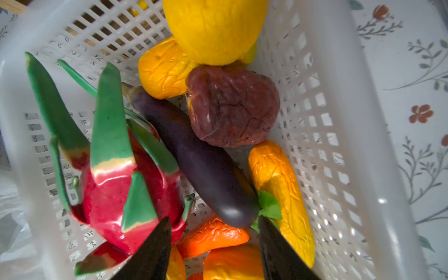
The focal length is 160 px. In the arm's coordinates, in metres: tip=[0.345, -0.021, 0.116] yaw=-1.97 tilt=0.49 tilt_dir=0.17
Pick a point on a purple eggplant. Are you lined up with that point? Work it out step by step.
Purple eggplant: pixel (213, 174)
Spot straight below the gripper: (227, 196)
Gap right in the image: about -0.013 m
Gap up in the image: about 0.016 m
Image right, in the arm's axes = (cos(yaw), sin(yaw)) = (cos(-1.97), sin(-1.97)) = (-0.389, -0.921)
Image up, in the arm's axes = (-sin(yaw), cos(yaw)) = (0.921, -0.389)
Move = gap right * image right + gap up * image up = -0.013 * (-0.389, -0.921) + 0.016 * (0.921, -0.389) = (0.020, 0.006) m
New position = tip + move = (0.345, -0.021) + (0.020, 0.006) = (0.365, -0.015) m
Length of the move = sqrt(0.020^2 + 0.006^2) = 0.021 m
Lined up (within 0.02 m)? 0.021 >= 0.02, so no
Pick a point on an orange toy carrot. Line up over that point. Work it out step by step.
Orange toy carrot: pixel (213, 235)
Spot straight below the gripper: (227, 196)
Gap right in the image: about -0.020 m
Gap up in the image: about -0.053 m
Image right, in the arm's axes = (cos(yaw), sin(yaw)) = (cos(-1.97), sin(-1.97)) = (-0.389, -0.921)
Image up, in the arm's axes = (-sin(yaw), cos(yaw)) = (0.921, -0.389)
Move = gap right * image right + gap up * image up = -0.020 * (-0.389, -0.921) + (-0.053) * (0.921, -0.389) = (-0.041, 0.039) m
New position = tip + move = (0.345, -0.021) + (-0.041, 0.039) = (0.304, 0.018) m
Length of the move = sqrt((-0.041)^2 + 0.039^2) = 0.057 m
Lined up already (within 0.02 m)? 0.057 >= 0.02, so no
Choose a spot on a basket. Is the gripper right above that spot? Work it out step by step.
Basket: pixel (329, 131)
Spot straight below the gripper: (227, 196)
Gap right in the image: about 0.063 m
Gap up in the image: about 0.052 m
Image right, in the arm's axes = (cos(yaw), sin(yaw)) = (cos(-1.97), sin(-1.97)) = (-0.389, -0.921)
Image up, in the arm's axes = (-sin(yaw), cos(yaw)) = (0.921, -0.389)
Move = gap right * image right + gap up * image up = 0.063 * (-0.389, -0.921) + 0.052 * (0.921, -0.389) = (0.023, -0.078) m
New position = tip + move = (0.345, -0.021) + (0.023, -0.078) = (0.368, -0.099) m
Length of the move = sqrt(0.023^2 + (-0.078)^2) = 0.081 m
Lined up (within 0.02 m)? 0.081 >= 0.02, so no
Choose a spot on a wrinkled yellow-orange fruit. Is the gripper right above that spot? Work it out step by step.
Wrinkled yellow-orange fruit: pixel (273, 176)
Spot straight below the gripper: (227, 196)
Gap right in the image: about 0.037 m
Gap up in the image: about 0.016 m
Image right, in the arm's axes = (cos(yaw), sin(yaw)) = (cos(-1.97), sin(-1.97)) = (-0.389, -0.921)
Image up, in the arm's axes = (-sin(yaw), cos(yaw)) = (0.921, -0.389)
Move = gap right * image right + gap up * image up = 0.037 * (-0.389, -0.921) + 0.016 * (0.921, -0.389) = (0.000, -0.040) m
New position = tip + move = (0.345, -0.021) + (0.000, -0.040) = (0.345, -0.061) m
Length of the move = sqrt(0.000^2 + (-0.040)^2) = 0.040 m
Lined up (within 0.02 m)? 0.040 >= 0.02, so no
